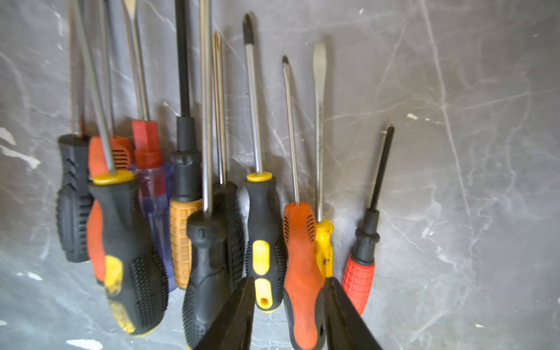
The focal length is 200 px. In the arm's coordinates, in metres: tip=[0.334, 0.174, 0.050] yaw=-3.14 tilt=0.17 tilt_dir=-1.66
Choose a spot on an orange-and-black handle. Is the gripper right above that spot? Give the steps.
Orange-and-black handle: pixel (303, 272)
Where the gripper would land: (285, 252)
Offset right in the image ≈ 0.011 m
Offset up in the image ≈ -0.010 m
Image right, in the arm's axes = (cos(yaw), sin(yaw)) = (cos(-3.14), sin(-3.14)) = (-1.000, -0.002)
Image up, in the arm's axes = (-sin(yaw), cos(yaw)) = (0.002, -1.000)
Move = offset right × image right + offset up × image up = 0.011 × (-1.000, -0.002) + (-0.010) × (0.002, -1.000) = (-0.011, 0.010) m
Target = tip + move = (0.334, 0.174) + (-0.011, 0.010) = (0.323, 0.184) m
Length of the move = √((-0.011)² + 0.010²) = 0.015 m
Lined up (within 0.02 m)? 0.015 < 0.02, so yes
